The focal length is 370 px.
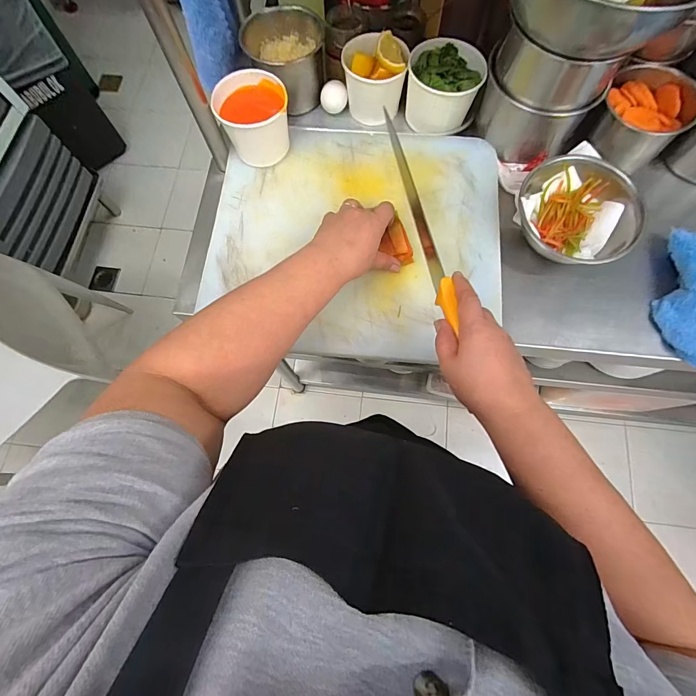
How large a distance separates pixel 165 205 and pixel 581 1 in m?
1.785

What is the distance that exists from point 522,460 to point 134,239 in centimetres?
171.7

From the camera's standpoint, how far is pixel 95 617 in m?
0.124

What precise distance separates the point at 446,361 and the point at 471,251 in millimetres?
211

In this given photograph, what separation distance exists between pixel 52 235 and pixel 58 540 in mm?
1552

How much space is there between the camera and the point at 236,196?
0.531m

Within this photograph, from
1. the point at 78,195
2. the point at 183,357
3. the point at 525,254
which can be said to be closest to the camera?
the point at 183,357

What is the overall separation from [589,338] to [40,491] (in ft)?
1.842

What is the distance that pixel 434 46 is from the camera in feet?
1.748

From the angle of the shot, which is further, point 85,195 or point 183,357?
point 85,195

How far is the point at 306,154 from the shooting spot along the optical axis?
54.7cm

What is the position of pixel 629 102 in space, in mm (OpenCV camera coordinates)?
(376, -329, 496)

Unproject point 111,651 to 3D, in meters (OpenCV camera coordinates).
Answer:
(-0.075, 0.096, 0.117)

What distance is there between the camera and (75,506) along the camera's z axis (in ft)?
0.513

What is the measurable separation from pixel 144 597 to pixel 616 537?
308mm

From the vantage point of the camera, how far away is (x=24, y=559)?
134 mm

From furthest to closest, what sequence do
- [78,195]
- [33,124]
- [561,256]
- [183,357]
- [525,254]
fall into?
[78,195]
[33,124]
[525,254]
[561,256]
[183,357]

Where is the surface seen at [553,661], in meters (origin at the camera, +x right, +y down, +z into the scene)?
(0.088, 0.134, 0.159)

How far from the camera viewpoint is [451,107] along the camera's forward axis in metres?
0.531

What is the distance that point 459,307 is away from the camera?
0.361 m

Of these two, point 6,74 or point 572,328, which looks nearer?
point 572,328

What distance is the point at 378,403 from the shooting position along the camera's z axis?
1.324 metres

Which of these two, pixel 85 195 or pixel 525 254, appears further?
pixel 85 195
